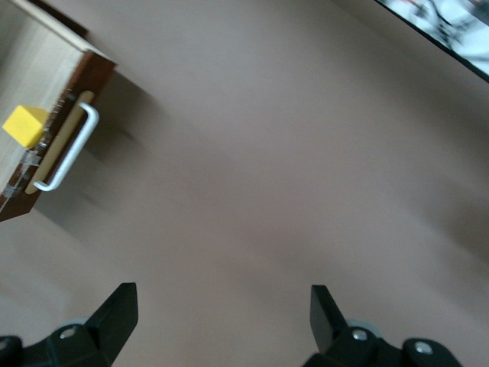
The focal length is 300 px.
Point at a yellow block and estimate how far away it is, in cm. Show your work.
Position in the image: (24, 126)
Edge pixels: (15, 140), (38, 108)
Span in the image = √((38 − 15)² + (140 − 108)²) = 39 px
True span ≈ 6.3 cm
Depth = focal length × true span ÷ span in the image = 300 × 6.3 ÷ 39 = 48.5 cm
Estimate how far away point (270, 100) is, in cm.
58.2
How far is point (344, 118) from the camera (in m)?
0.571
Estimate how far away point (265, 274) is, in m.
0.620
